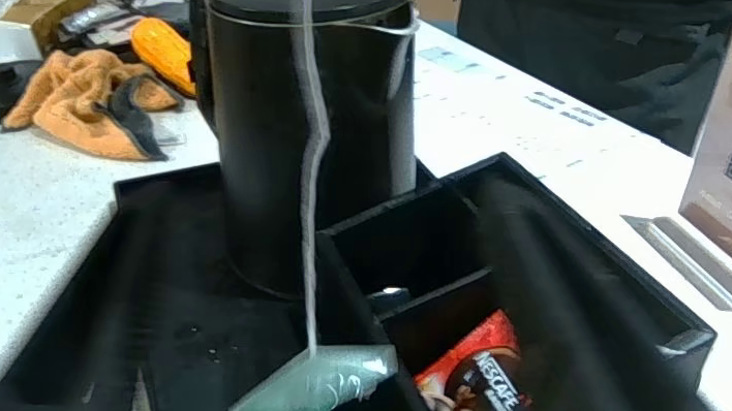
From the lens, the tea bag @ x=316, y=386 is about 32.4 centimetres away.
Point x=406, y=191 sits 40.0 centimetres from the camera.
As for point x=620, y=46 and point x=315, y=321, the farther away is point x=620, y=46.
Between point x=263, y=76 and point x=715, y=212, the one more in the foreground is point x=263, y=76.
